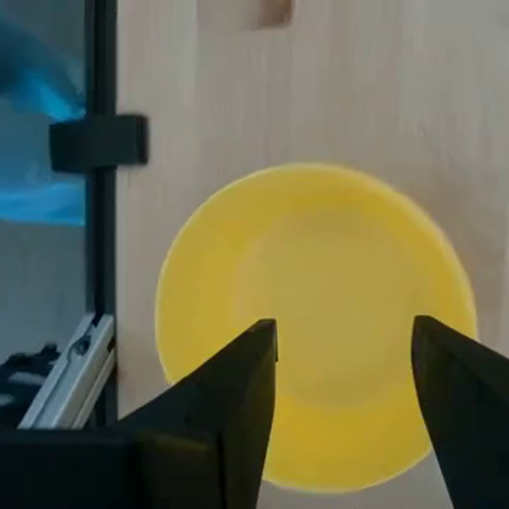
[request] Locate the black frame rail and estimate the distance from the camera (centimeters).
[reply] (102, 212), 23.2 cm
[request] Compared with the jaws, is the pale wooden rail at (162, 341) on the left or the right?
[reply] Pale wooden rail not found
